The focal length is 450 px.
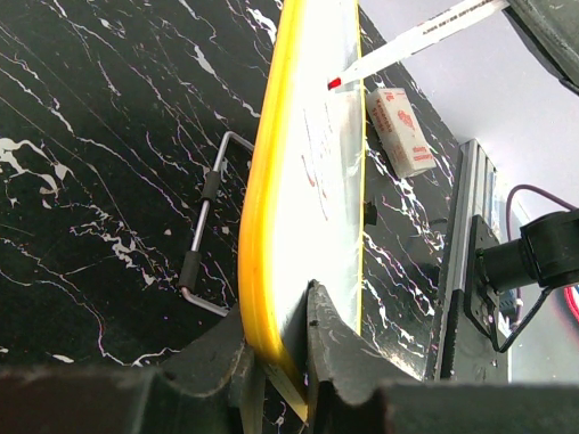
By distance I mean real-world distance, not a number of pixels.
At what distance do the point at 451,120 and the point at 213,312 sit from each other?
68.3 cm

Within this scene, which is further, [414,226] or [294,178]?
[414,226]

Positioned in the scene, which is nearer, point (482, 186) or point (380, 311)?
point (380, 311)

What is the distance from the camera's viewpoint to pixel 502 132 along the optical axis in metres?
0.81

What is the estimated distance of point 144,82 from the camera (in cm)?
32.5

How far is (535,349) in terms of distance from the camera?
66.6 cm

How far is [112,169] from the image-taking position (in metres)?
0.28

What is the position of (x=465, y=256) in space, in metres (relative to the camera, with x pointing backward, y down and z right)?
(-0.579, 0.053, 0.231)

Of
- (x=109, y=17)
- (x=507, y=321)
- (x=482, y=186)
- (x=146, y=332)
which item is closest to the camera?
(x=146, y=332)

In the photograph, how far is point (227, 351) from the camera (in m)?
0.09

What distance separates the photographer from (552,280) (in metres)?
0.53

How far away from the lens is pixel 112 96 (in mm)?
301

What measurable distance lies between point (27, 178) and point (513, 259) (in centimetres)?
55.0

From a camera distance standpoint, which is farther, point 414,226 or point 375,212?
point 414,226

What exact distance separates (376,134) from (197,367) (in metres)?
0.51

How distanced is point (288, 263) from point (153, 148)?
0.23 m

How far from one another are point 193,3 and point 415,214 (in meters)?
0.34

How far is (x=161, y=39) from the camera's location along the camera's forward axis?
13.95 inches

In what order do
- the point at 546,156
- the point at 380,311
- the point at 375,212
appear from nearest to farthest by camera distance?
the point at 380,311
the point at 375,212
the point at 546,156

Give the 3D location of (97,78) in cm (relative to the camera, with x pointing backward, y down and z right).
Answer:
(-29.8, -9.2, -12.8)

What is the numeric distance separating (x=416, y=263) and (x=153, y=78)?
13.55 inches

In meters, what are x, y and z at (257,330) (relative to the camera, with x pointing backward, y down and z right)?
(-0.092, 0.024, -0.007)

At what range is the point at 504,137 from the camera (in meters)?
0.82
